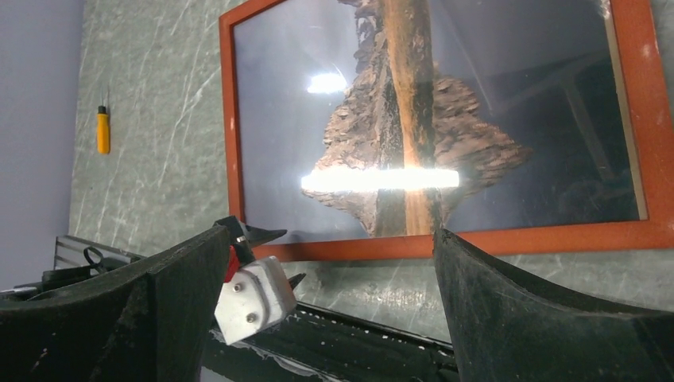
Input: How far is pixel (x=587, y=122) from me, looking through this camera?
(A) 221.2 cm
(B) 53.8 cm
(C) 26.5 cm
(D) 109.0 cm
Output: (C) 26.5 cm
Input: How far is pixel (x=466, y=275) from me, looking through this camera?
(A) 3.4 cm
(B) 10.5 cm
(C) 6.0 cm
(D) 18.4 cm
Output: (B) 10.5 cm
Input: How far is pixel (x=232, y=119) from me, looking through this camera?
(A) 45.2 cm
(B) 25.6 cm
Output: (A) 45.2 cm
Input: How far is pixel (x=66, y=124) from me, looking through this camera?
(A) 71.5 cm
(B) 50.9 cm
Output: (A) 71.5 cm
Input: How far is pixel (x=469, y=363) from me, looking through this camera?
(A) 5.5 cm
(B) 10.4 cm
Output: (B) 10.4 cm
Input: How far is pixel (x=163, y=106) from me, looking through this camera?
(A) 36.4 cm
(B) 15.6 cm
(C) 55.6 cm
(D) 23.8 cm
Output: (C) 55.6 cm
